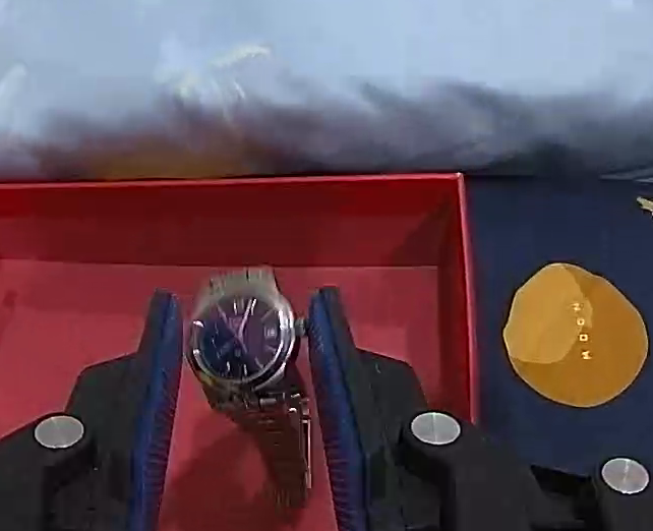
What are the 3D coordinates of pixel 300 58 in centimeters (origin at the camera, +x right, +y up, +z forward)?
(-0.8, 6.8, 20.0)

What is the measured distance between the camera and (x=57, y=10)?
0.229 m

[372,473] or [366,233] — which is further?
[366,233]

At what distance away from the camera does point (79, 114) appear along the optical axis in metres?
0.203

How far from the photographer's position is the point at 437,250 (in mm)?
190

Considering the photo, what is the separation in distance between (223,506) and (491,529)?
125mm

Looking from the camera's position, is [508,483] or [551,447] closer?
[508,483]

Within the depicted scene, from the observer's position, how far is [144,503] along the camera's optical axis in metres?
0.076

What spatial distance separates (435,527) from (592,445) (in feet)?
0.384

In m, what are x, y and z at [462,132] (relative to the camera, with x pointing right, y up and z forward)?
(0.045, 0.042, 0.199)

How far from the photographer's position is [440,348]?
185mm

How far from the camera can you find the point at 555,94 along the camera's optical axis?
0.623ft

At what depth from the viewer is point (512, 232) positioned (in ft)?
0.667

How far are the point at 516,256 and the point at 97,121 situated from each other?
148 millimetres

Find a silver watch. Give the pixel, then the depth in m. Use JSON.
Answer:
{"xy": [242, 336], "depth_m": 0.117}

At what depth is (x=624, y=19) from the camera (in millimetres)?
195

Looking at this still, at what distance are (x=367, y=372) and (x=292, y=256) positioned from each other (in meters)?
0.100

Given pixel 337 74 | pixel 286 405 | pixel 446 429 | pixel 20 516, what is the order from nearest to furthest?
pixel 20 516 < pixel 446 429 < pixel 286 405 < pixel 337 74
